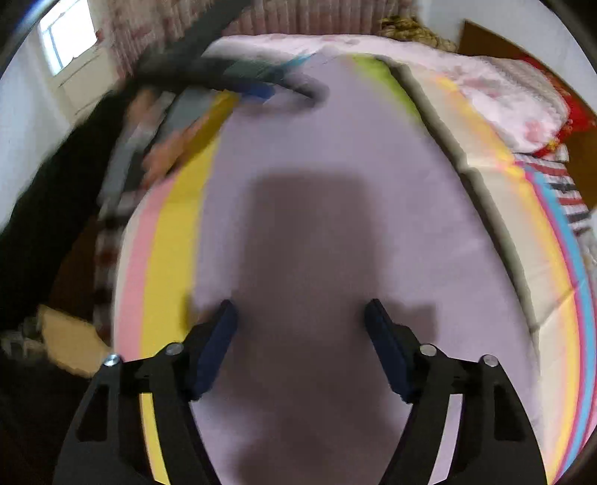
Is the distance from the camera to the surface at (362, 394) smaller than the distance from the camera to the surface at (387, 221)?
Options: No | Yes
Yes
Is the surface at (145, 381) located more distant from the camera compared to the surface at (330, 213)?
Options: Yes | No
No
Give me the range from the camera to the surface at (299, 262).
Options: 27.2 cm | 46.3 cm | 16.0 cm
16.0 cm
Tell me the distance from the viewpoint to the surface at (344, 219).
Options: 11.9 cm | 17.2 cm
17.2 cm
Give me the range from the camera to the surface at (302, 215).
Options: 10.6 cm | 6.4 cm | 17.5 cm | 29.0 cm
17.5 cm
